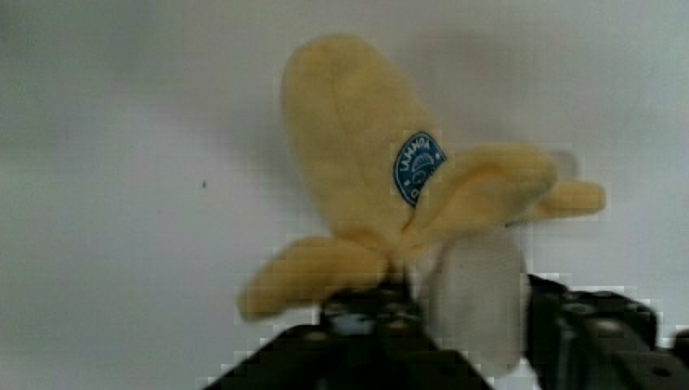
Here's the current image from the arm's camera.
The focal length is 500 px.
further back: pixel (411, 317) or pixel (441, 73) ... pixel (441, 73)
range to pixel (535, 340) ... 14 cm
viewer distance to pixel (410, 290) ... 15 cm
camera depth of pixel (385, 215) ... 16 cm
nearer item, pixel (384, 346) vs pixel (374, 234) ... pixel (384, 346)
pixel (384, 346) to pixel (411, 317) dist ... 2 cm
